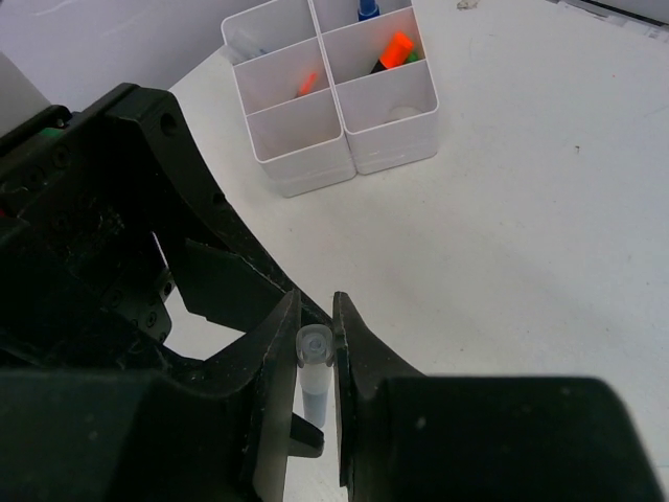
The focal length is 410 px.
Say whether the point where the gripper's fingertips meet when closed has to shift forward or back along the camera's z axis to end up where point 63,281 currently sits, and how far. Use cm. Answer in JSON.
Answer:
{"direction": "back", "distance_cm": 5.2}

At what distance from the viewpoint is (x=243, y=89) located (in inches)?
16.86

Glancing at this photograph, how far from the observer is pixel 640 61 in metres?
0.439

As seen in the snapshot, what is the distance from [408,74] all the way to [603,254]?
248 mm

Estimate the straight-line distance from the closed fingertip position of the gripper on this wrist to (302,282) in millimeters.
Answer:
278

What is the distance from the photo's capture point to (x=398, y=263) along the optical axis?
410 mm

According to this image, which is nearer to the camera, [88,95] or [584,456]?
[584,456]

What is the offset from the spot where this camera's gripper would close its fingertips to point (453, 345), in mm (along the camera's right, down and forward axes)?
(112, 62, 215)

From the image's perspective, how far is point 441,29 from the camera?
1.739 ft

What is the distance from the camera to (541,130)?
1.420ft

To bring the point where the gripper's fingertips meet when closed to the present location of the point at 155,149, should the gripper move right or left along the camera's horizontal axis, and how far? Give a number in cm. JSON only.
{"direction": "left", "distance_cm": 4.9}

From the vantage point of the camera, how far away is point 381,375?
0.076 m

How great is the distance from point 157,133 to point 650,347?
0.385 m

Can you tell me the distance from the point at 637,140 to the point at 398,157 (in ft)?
0.771

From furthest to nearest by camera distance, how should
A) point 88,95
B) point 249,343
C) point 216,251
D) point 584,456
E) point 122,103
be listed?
point 88,95, point 216,251, point 122,103, point 249,343, point 584,456

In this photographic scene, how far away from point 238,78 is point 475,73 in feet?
0.909

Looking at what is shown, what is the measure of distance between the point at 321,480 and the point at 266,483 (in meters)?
0.304

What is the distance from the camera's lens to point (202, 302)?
0.179 m

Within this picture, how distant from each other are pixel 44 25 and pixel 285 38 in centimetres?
32.3

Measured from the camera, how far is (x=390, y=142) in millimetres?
418

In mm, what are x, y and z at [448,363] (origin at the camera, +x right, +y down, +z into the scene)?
(100, 93, 359)

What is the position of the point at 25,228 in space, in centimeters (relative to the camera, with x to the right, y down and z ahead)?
(-6.8, -0.6, 8.9)

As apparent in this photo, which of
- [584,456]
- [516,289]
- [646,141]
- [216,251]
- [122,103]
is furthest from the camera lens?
[646,141]

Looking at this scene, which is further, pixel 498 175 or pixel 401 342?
pixel 498 175

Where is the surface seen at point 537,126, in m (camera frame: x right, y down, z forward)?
(0.218, -0.141, 0.436)

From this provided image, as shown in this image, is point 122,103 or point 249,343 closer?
point 249,343

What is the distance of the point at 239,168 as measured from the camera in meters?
0.513
